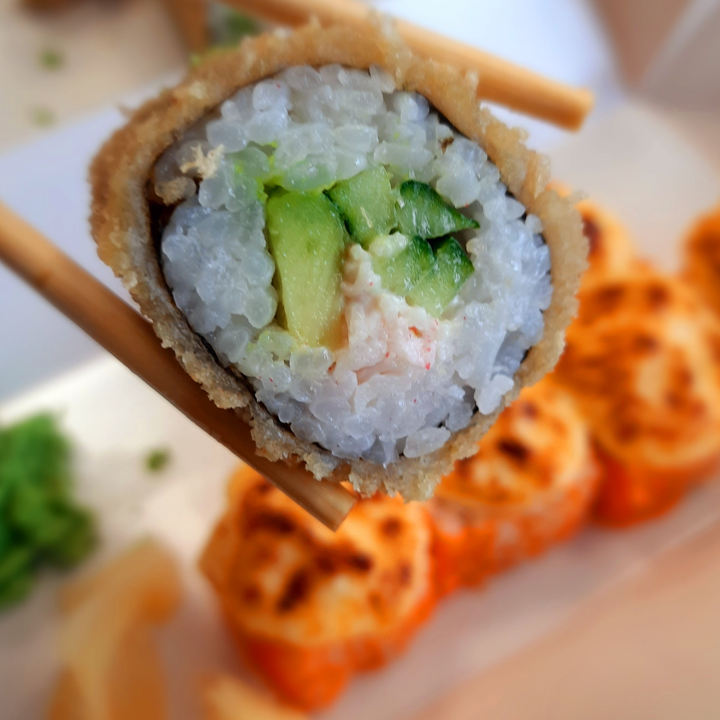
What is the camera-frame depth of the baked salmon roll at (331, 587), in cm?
19.7
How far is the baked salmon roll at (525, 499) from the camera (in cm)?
21.2
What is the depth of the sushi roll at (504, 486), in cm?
21.2
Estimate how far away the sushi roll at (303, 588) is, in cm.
19.7
